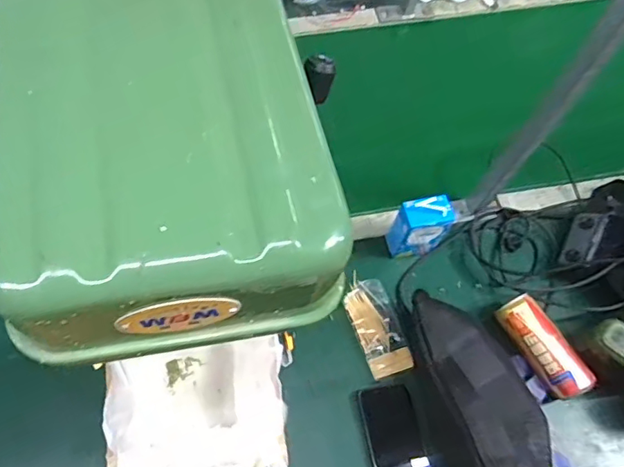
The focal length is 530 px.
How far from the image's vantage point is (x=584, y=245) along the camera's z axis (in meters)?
0.851

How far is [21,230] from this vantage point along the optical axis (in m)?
0.178

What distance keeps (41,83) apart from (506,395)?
675 mm

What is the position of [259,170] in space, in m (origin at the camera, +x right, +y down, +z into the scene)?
(-0.021, -0.024, 0.209)

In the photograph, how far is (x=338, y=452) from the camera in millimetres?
705

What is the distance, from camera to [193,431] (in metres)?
0.491

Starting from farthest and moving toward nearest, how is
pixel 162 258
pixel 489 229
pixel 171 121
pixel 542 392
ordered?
1. pixel 489 229
2. pixel 542 392
3. pixel 171 121
4. pixel 162 258

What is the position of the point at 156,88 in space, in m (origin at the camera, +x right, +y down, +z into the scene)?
(-0.064, -0.058, 0.217)

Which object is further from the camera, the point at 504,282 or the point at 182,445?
the point at 504,282

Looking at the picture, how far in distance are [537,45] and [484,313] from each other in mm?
913

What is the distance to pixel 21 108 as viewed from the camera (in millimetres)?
201

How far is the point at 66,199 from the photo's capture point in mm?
186

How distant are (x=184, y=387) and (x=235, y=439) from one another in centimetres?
8.0

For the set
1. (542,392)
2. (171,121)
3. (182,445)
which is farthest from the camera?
(542,392)

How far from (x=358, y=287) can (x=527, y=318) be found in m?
0.234

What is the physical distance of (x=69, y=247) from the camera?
0.583ft

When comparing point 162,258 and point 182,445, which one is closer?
point 162,258

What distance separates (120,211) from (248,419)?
373 mm

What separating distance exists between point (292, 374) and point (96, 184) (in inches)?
23.61

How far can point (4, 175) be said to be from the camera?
18.9 centimetres

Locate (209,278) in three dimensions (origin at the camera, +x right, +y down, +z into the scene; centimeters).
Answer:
(-3.8, 1.7, 19.0)

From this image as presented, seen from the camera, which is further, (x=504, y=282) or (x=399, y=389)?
(x=504, y=282)

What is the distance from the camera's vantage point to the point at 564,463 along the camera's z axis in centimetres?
72.7
